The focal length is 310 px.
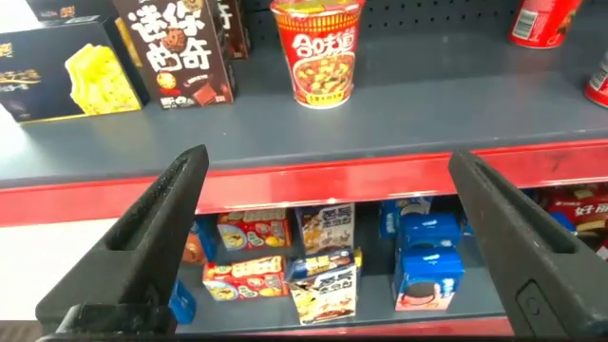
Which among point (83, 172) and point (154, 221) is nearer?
point (154, 221)

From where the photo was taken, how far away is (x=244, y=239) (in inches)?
25.95

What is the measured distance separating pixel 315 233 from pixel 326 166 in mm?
336

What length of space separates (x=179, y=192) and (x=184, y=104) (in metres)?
0.304

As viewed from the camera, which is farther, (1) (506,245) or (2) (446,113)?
(2) (446,113)

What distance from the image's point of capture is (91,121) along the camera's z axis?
369 mm

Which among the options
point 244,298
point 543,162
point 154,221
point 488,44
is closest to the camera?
point 154,221

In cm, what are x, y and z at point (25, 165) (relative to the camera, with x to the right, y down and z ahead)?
(-27.9, -0.9, 31.2)

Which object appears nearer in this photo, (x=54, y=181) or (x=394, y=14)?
(x=54, y=181)

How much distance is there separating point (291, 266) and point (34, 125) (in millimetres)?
382

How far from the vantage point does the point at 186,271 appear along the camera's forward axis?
650 millimetres

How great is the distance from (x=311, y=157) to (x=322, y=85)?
86mm

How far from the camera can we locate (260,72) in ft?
1.391

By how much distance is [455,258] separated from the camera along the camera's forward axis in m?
0.503

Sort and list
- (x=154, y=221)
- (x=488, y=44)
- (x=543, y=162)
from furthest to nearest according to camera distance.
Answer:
1. (x=488, y=44)
2. (x=543, y=162)
3. (x=154, y=221)

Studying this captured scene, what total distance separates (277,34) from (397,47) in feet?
0.595

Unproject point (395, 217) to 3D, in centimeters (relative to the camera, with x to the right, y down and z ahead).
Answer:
(18.8, 8.7, 63.9)

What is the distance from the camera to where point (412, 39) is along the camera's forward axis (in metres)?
0.470

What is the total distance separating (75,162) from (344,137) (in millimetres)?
269

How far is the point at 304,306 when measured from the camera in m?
0.520

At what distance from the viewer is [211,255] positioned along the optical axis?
25.41 inches

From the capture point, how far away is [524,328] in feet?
0.258

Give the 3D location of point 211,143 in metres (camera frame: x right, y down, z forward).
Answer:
(-0.093, -0.031, 0.316)
